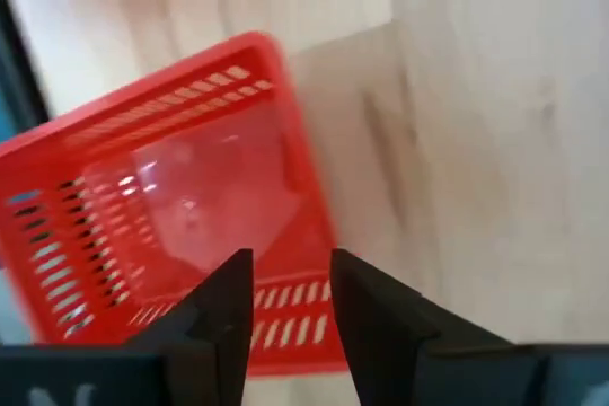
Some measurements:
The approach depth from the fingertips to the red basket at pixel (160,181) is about 88 millimetres.
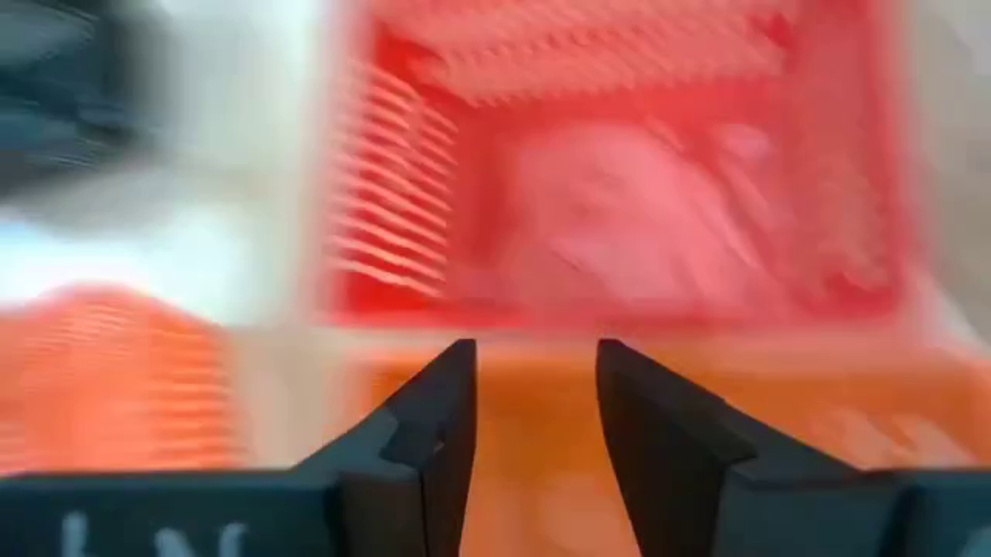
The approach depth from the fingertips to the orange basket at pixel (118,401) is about 107 millimetres.
